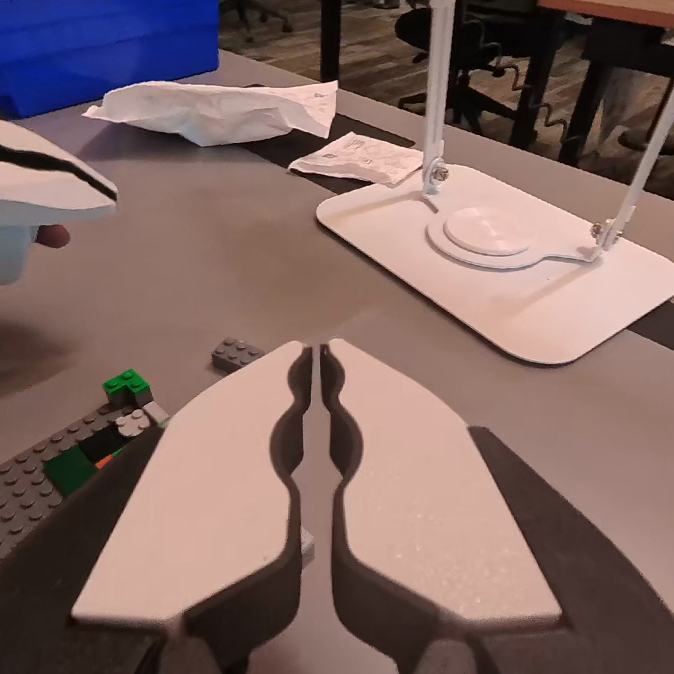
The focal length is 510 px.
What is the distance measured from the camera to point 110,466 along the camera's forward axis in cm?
8.4

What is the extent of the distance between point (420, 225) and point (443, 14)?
12.8 cm

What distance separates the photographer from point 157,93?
44.8cm

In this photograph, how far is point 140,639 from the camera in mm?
58

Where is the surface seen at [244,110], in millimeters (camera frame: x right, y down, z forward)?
(-82, -195, 457)

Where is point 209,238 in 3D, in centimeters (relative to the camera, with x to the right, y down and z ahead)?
(-9.4, -7.0, 37.2)

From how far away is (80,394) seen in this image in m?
0.252

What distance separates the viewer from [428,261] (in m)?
0.350

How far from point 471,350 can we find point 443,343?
1.6cm

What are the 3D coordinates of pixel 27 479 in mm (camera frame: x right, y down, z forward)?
(-134, 62, 209)

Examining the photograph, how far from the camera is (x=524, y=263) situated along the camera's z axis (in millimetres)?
345

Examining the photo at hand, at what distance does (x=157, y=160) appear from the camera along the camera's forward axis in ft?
1.546

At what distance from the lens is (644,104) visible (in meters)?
2.914

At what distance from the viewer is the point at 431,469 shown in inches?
3.37
